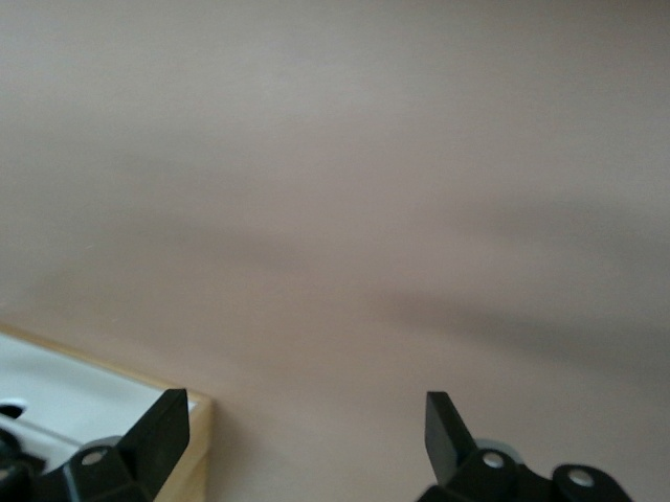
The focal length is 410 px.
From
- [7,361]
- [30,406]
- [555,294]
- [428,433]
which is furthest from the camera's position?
[7,361]

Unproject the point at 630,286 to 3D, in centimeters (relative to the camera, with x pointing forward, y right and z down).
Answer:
(33.0, 24.1, 2.8)

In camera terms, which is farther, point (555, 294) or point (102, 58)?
point (102, 58)

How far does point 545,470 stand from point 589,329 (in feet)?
0.507

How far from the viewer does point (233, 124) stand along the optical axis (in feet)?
1.234

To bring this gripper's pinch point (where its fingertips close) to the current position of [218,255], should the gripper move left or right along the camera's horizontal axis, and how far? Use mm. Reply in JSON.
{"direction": "left", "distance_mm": 113}

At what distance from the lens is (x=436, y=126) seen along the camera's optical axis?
33.4 centimetres

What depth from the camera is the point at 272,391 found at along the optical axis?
449 millimetres

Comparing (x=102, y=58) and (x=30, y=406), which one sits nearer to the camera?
(x=102, y=58)

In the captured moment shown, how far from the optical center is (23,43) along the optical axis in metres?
0.408

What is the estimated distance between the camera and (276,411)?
1.496ft

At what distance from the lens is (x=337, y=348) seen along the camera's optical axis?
41.4 cm

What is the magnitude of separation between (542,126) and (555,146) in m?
0.019

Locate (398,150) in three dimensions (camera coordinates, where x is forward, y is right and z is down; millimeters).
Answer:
(346, 52, -88)

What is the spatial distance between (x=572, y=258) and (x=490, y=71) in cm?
16.7

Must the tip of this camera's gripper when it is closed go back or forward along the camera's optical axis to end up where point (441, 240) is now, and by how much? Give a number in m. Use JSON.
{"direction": "forward", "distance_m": 0.194}

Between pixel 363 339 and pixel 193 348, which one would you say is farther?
pixel 193 348

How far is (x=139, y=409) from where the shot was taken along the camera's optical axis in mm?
444

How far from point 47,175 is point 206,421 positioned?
0.332m

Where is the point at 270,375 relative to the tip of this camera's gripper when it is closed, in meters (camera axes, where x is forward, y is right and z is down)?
(0.280, -0.063, 0.076)

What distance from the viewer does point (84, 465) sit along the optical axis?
10.1 cm

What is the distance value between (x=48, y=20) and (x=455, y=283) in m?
0.468

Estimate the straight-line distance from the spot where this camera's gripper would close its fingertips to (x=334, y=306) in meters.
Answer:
0.238

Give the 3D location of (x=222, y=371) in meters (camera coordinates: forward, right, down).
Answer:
(0.459, -0.131, 0.136)

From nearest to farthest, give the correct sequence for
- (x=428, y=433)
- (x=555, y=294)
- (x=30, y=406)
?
(x=428, y=433)
(x=555, y=294)
(x=30, y=406)

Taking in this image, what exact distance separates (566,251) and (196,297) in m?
0.364

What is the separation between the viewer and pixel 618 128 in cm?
30.3
